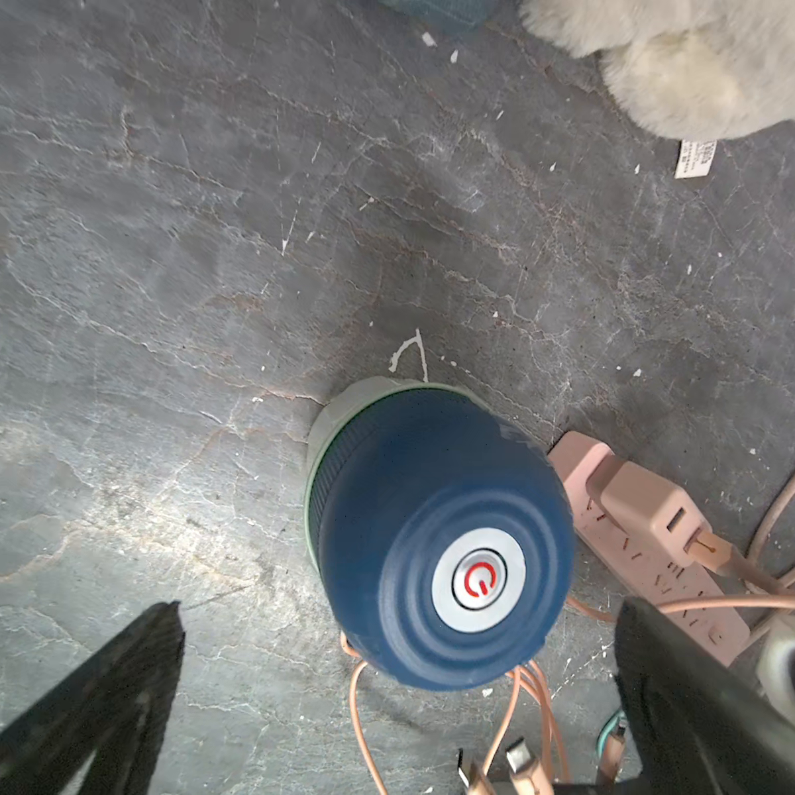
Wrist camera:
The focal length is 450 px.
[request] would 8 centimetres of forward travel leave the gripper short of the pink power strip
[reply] Yes.
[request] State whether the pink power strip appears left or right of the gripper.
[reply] right
